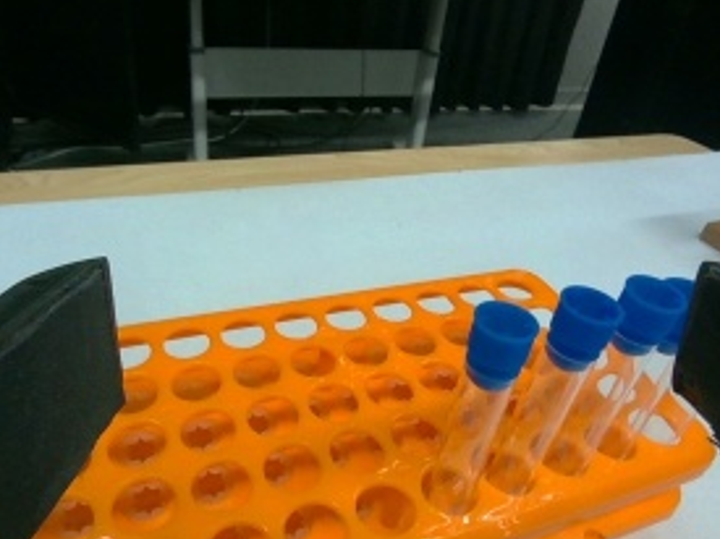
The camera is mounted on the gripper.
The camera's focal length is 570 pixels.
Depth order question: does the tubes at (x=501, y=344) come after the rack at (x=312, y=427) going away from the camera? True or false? false
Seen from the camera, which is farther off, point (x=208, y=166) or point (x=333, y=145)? point (x=333, y=145)
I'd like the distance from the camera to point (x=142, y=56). 196.4cm
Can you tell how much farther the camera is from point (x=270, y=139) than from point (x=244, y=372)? 184.8cm
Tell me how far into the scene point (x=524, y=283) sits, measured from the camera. 28.8cm
